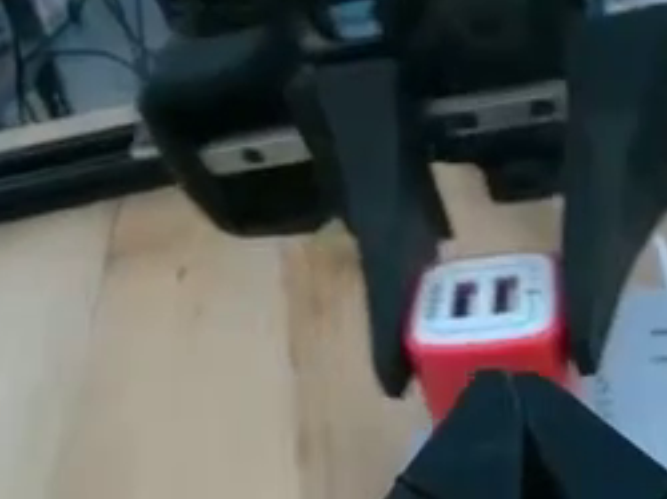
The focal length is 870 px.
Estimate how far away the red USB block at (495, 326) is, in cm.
17.1
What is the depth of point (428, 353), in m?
0.170
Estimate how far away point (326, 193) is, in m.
0.215
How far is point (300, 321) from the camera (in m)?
0.362
